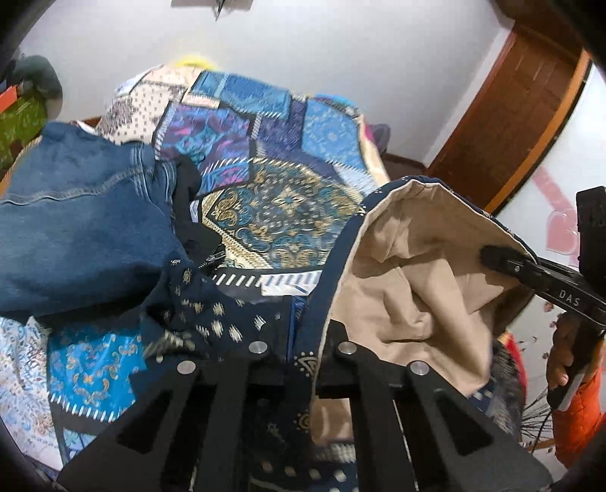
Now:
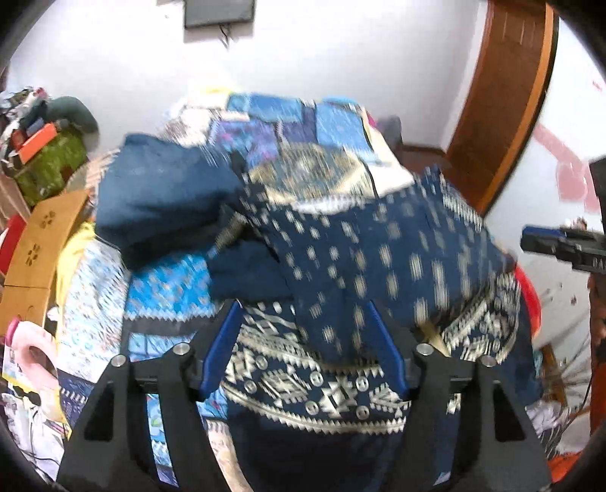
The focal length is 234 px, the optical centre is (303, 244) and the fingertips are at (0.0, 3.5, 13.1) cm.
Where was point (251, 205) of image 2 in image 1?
[188, 301]
